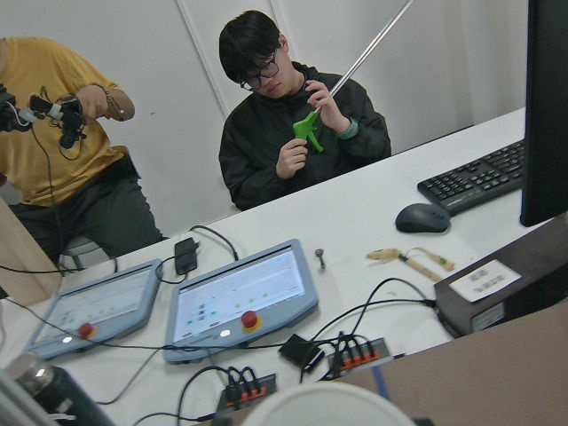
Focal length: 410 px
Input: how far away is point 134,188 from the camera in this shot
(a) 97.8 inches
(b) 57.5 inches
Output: b
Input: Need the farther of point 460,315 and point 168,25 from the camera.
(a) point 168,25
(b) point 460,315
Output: a
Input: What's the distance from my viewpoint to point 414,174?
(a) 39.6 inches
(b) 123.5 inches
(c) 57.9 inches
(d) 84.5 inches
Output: a
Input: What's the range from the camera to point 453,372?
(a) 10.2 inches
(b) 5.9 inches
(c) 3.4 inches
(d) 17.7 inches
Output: d
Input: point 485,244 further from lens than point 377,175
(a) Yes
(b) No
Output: b
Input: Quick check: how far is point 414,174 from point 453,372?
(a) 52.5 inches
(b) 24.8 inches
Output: b
